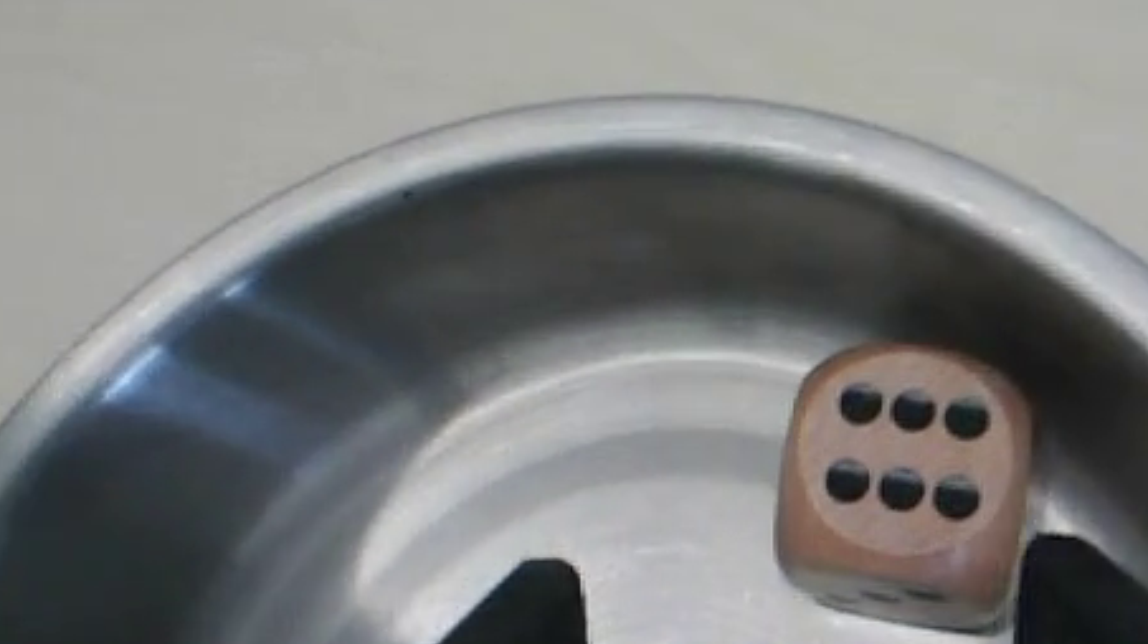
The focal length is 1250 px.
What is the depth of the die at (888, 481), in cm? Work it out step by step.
Actual size ≈ 2.8 cm
Opposite edges: (781, 468), (1025, 498)
Size in pixels = sqrt((1025 - 781)^2 + (498 - 468)^2) = 246 px
Depth = focal length * actual size / size in pixels = 1250 * 2.8 / 246 = 14.2 cm
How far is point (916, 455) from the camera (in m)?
0.14
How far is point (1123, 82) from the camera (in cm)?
19.3
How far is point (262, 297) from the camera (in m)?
0.16
